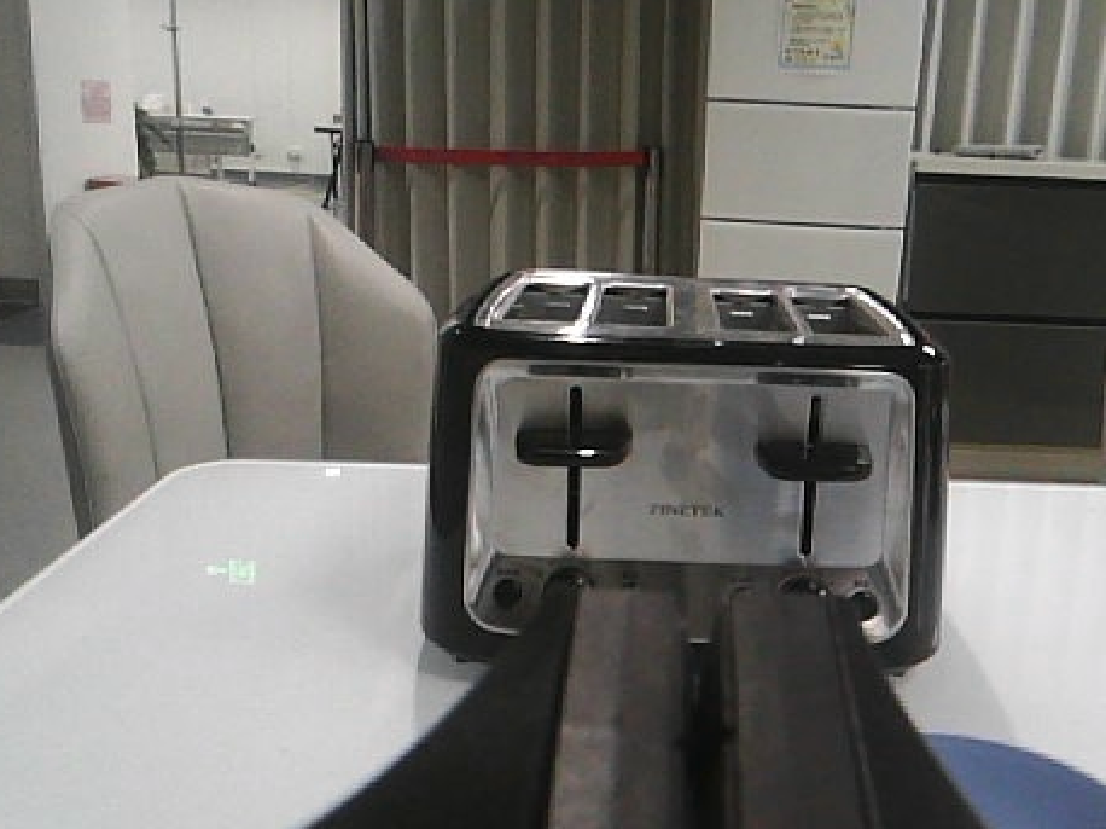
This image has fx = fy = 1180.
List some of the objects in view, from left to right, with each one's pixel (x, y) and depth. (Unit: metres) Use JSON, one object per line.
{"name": "beige chair", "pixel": [191, 322], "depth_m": 1.533}
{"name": "silver black toaster", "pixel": [696, 441], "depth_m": 0.566}

